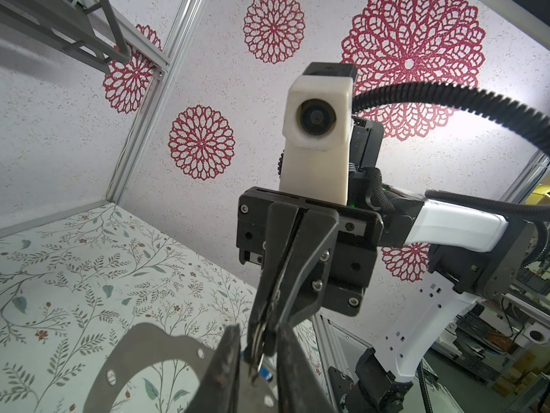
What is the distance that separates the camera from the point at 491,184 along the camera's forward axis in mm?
726

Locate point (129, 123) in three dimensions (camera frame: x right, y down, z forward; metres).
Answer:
(-0.421, -0.225, 0.632)

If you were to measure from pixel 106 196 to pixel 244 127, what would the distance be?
0.478 meters

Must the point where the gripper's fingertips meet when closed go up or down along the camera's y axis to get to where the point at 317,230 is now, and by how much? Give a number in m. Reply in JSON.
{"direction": "up", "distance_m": 0.036}

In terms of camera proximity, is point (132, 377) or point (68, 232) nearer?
point (132, 377)

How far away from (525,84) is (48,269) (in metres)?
1.177

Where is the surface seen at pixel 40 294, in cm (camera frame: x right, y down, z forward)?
(-37.2, 13.0, 33.8)

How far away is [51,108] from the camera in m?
0.404

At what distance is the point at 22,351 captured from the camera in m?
0.272

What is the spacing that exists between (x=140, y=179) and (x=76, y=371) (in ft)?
1.791

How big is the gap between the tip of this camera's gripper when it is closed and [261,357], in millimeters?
8

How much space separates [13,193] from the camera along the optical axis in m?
0.410

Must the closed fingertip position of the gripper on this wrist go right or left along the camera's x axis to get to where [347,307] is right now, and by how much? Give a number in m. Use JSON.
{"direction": "right", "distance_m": 0.059}

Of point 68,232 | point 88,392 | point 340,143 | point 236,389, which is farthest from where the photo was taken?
point 68,232

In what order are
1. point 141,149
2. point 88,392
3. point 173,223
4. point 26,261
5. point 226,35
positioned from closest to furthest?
point 88,392
point 26,261
point 226,35
point 141,149
point 173,223

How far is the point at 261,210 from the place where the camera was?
0.559ft

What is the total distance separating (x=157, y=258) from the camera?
570mm

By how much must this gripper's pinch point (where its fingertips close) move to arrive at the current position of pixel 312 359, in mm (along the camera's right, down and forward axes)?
(101, 311, 502)

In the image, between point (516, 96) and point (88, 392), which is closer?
point (88, 392)

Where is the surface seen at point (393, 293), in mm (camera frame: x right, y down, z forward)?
(383, 266, 792)

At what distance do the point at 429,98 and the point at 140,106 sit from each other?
0.731 meters

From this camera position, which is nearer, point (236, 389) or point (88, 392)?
point (236, 389)

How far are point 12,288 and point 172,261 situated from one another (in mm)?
303

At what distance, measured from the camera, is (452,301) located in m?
0.402

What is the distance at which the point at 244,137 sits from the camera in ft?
2.282

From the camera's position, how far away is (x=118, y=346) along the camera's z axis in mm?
347

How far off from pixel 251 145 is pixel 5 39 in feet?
1.675
